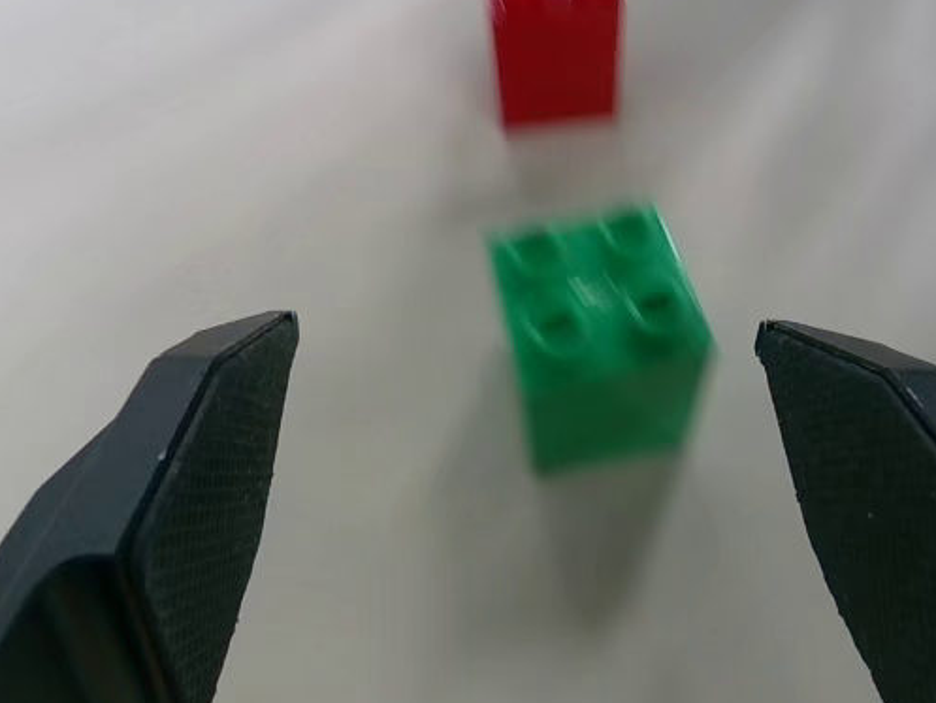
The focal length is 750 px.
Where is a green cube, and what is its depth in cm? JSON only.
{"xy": [609, 328], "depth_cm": 11.9}
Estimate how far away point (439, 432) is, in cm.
14.9
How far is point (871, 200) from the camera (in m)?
0.170
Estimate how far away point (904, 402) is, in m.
0.071
